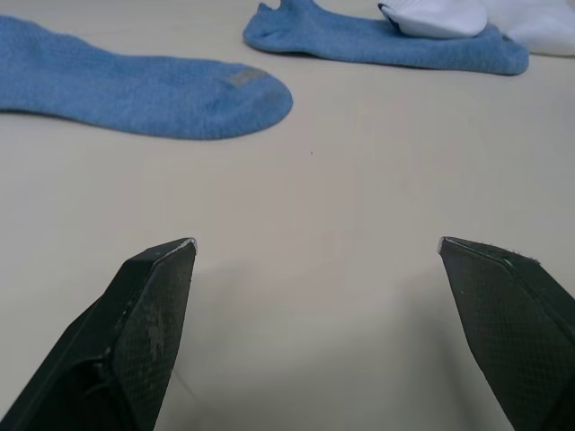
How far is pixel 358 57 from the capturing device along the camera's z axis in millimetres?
237

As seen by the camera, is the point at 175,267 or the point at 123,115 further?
the point at 123,115

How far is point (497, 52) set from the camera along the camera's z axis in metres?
0.235

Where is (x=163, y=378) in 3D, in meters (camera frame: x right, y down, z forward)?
(-0.026, 0.034, 0.073)

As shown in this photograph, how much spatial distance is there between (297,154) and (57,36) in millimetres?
187

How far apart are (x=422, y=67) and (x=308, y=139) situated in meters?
0.120

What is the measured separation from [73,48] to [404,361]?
0.832 feet

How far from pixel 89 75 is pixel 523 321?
9.12 inches

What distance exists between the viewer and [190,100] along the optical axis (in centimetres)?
18.7

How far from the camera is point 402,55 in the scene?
23.5 centimetres

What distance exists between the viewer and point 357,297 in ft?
0.363

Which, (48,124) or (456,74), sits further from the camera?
(456,74)

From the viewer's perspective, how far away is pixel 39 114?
18.7 cm

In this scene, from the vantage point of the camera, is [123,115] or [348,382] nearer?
[348,382]

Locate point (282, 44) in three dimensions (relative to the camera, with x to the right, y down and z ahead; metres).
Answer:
(-0.004, -0.117, 0.243)

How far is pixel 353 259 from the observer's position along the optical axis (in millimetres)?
121

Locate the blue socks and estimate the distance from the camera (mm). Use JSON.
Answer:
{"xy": [153, 91], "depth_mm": 192}

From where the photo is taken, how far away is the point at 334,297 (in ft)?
0.364
